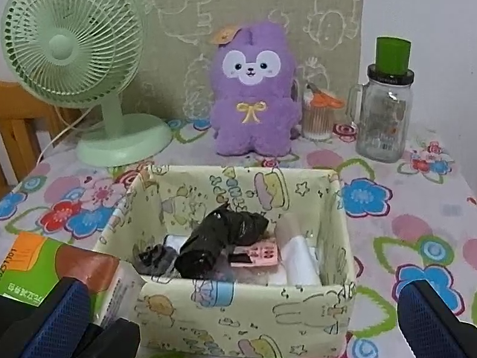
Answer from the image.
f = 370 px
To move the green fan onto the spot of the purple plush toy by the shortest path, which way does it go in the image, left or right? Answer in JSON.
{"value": "right"}
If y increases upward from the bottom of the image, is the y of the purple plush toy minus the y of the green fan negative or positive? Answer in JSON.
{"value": "negative"}
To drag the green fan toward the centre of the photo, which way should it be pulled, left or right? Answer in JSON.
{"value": "right"}
